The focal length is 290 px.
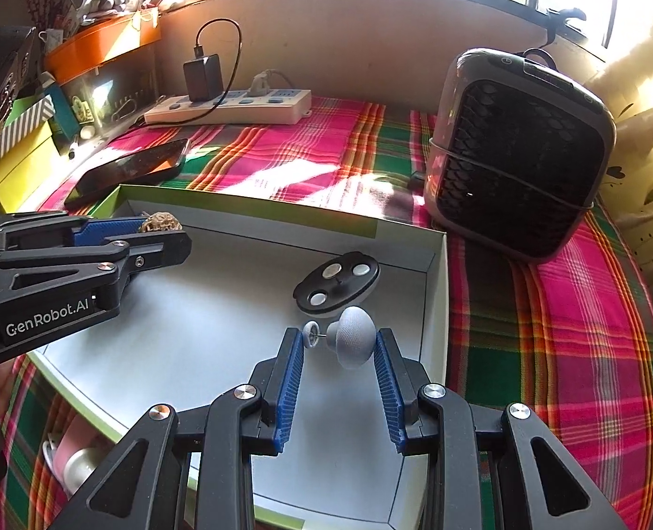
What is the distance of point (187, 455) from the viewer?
62 millimetres

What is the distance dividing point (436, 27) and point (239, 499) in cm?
47.5

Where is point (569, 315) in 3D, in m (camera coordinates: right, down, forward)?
(0.172, 0.036, 0.149)

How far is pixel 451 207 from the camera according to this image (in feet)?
0.569

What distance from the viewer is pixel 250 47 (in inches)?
14.77

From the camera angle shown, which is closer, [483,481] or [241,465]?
[241,465]

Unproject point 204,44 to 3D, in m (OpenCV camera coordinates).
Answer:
(-0.230, -0.405, 0.380)

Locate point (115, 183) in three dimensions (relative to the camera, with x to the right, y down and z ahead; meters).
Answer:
(-0.218, -0.083, 0.229)

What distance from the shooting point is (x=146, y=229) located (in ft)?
0.443

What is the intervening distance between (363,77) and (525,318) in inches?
15.58

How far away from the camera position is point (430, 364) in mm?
116

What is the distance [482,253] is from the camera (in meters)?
0.183

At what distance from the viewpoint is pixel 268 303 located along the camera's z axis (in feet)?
0.513

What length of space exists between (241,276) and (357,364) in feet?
0.296

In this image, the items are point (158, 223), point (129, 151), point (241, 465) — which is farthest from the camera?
point (129, 151)

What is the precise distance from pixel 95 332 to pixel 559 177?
0.297 metres

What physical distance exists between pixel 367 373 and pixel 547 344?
118 mm

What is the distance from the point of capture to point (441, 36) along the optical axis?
0.285 metres

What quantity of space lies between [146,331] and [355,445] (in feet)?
0.425

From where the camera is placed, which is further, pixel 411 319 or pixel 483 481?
pixel 411 319

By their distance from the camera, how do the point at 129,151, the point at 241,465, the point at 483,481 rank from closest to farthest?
the point at 241,465 < the point at 483,481 < the point at 129,151

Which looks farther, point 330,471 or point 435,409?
point 330,471

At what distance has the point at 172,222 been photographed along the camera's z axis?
14.4cm
